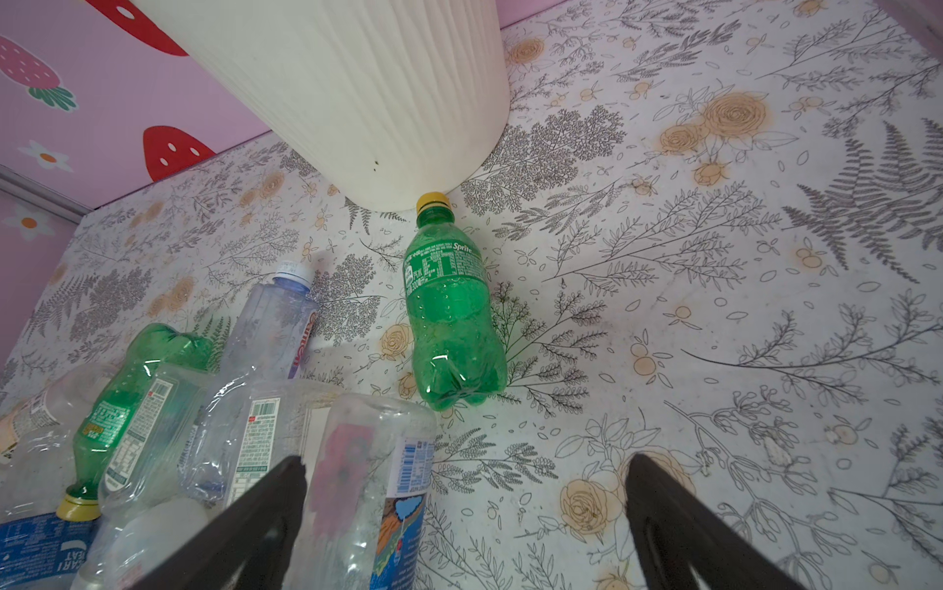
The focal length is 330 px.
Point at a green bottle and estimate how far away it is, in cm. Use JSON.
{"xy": [459, 365], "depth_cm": 19.7}
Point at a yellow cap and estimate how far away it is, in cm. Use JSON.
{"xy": [433, 197], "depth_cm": 27.8}
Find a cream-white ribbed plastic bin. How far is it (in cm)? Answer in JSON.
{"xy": [374, 82], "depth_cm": 22.2}
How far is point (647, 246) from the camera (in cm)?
24.2
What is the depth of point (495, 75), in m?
0.294
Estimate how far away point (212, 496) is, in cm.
24.1
